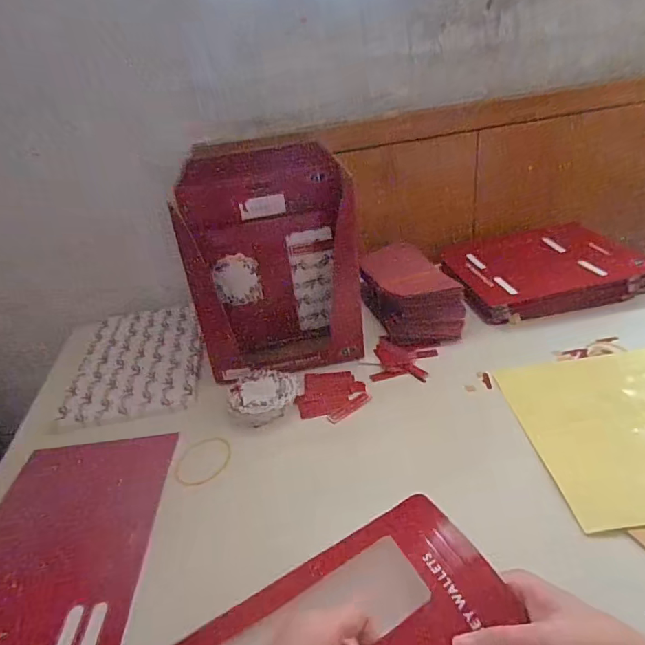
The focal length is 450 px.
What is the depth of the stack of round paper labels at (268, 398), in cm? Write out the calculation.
Opposite edges: (227, 393), (299, 393)
Actual span ≈ 8.6 cm
Span in the image = 299 − 227 = 72 px
Depth = focal length × actual span ÷ span in the image = 450 × 8.6 ÷ 72 = 53.8 cm
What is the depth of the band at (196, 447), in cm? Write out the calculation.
Opposite edges: (174, 476), (231, 447)
Actual span ≈ 6.8 cm
Span in the image = √((231 − 174)² + (476 − 447)²) = 64 px
Depth = focal length × actual span ÷ span in the image = 450 × 6.8 ÷ 64 = 47.8 cm
